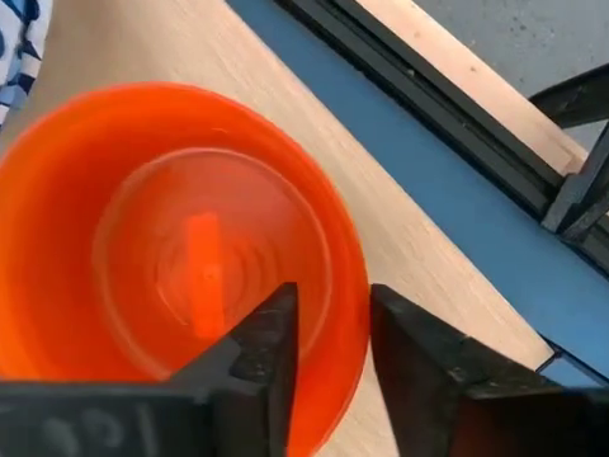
Q1. closer one? the surface at (108, 168) / the surface at (528, 53)
A1. the surface at (108, 168)

Q2. The surface at (411, 340): less than 10cm from camera? True or false?
A2. true

Q3. How far off is the surface at (478, 319) from whoever took this picture? Round it.
A3. 18cm

Q4. Which sits further from the lens, the surface at (462, 170) or the surface at (232, 168)?
A4. the surface at (462, 170)

Q5. What distance separates the surface at (464, 359) from the camera? Round it.
A5. 7cm

